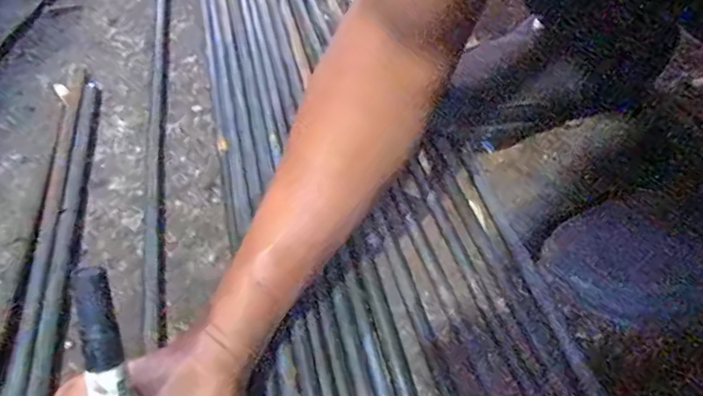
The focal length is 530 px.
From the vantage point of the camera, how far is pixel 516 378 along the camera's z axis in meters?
0.351

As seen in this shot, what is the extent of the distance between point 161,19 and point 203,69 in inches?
4.00

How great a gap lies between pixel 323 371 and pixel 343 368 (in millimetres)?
14

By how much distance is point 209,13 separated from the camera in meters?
0.571

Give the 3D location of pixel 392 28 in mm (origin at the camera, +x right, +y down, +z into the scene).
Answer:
(26, -108, 339)

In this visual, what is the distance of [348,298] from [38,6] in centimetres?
47.2

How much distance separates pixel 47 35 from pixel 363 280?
16.80 inches

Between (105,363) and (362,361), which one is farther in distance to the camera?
(362,361)

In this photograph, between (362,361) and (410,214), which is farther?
(410,214)

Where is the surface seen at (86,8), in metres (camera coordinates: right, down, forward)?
(-0.287, -0.205, 0.581)

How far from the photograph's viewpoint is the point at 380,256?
0.407 metres

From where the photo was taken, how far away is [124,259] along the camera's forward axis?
1.306 feet

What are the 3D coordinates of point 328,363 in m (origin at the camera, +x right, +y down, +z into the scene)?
(-0.014, 0.106, 0.341)

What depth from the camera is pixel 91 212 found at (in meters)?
0.421

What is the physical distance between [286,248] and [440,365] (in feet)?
0.437

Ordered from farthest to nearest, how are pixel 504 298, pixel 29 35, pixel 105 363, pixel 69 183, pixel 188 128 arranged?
1. pixel 29 35
2. pixel 188 128
3. pixel 69 183
4. pixel 504 298
5. pixel 105 363

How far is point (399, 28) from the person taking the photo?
33.9 cm

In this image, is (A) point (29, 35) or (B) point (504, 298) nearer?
(B) point (504, 298)

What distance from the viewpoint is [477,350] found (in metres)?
0.361

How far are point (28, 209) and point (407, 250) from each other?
0.995 feet

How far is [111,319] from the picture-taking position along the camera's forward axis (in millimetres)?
236

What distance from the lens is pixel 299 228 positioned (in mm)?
323

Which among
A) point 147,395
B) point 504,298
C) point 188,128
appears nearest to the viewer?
point 147,395
